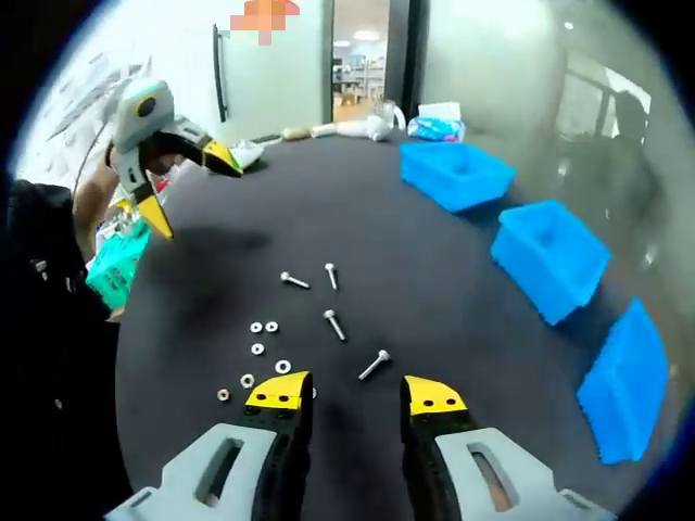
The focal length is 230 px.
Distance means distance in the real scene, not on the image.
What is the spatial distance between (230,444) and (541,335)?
0.234m

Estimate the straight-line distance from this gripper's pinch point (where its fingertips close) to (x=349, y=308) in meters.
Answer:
0.056

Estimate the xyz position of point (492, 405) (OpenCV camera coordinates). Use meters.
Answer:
(0.094, 0.097, 0.120)

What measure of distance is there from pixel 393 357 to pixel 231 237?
209 millimetres

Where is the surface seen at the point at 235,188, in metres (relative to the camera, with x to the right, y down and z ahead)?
(-0.194, -0.125, 0.310)

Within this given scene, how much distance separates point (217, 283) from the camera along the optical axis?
0.186 m

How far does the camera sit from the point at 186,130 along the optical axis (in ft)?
0.540

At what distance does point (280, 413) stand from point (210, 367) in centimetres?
10.5

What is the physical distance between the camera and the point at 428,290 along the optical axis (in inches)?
7.46

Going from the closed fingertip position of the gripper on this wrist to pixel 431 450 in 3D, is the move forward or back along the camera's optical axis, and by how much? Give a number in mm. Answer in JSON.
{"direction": "back", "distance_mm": 75}

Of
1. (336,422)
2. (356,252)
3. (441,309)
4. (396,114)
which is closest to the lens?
(336,422)

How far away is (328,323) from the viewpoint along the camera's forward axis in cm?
16.6

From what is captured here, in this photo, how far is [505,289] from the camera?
0.191 metres

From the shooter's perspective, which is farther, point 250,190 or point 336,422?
point 250,190

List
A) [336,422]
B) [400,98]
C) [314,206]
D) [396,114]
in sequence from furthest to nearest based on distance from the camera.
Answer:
[400,98] → [396,114] → [314,206] → [336,422]

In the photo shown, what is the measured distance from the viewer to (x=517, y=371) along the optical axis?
0.136 m

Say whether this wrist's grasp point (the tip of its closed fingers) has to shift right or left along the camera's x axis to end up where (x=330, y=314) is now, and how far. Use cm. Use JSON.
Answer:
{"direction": "left", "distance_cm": 3.2}

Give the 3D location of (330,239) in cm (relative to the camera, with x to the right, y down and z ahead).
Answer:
(-2.8, -2.9, 22.9)

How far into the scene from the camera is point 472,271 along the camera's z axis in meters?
0.205

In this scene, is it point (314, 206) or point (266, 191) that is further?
point (266, 191)

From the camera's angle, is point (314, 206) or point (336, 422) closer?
point (336, 422)

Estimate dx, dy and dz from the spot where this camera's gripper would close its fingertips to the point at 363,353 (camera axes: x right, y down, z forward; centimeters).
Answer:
(-0.8, 0.4, 2.4)

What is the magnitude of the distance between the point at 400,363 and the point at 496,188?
292 millimetres

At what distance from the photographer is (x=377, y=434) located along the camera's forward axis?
11.3 cm

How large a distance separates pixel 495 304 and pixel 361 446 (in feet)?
0.524

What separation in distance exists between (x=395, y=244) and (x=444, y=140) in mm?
391

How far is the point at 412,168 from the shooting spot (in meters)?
0.297
